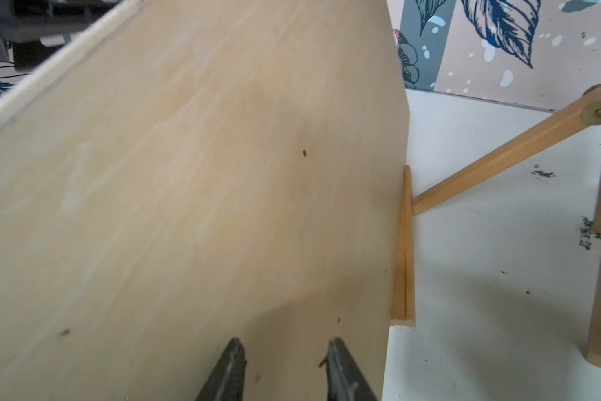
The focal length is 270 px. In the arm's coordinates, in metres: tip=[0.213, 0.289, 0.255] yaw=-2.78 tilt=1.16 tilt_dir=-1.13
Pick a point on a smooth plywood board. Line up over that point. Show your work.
Smooth plywood board: pixel (160, 206)
Where the gripper would land: (302, 374)
Error right in the image ≈ -0.027 m
Error up in the image ≈ 0.025 m
Image right, in the arm's axes = (cos(yaw), sin(yaw)) = (cos(-2.78), sin(-2.78)) = (-0.935, -0.354)
Image up, in the arm's axes = (-sin(yaw), cos(yaw)) = (0.354, -0.935)
Move = error right · image right + error up · image up = -0.027 · (-0.935, -0.354) + 0.025 · (0.354, -0.935) = (0.034, -0.014) m
Goal = tip + move = (0.213, 0.289) + (0.034, -0.014) = (0.247, 0.275) m
Length of the move = √(0.034² + (-0.014)²) = 0.037 m
Lined up already (within 0.02 m)? 0.037 ≥ 0.02, so no
